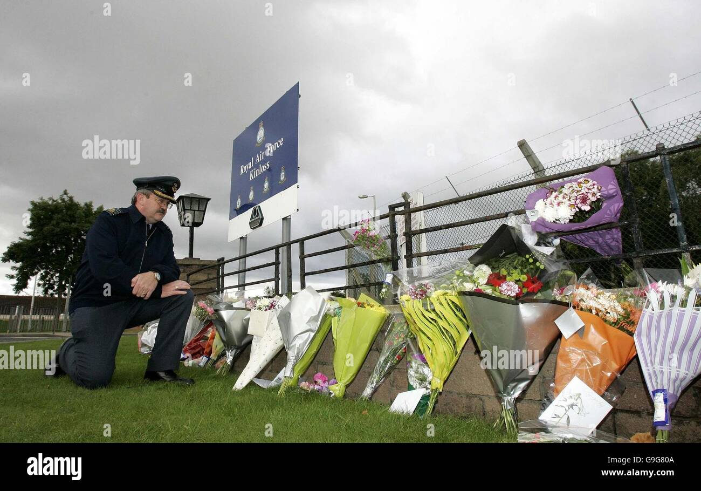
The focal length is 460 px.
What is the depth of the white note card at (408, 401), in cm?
265.6
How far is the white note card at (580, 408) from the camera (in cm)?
201.4
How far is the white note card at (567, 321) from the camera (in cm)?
214.6
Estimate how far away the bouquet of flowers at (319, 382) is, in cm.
340.5
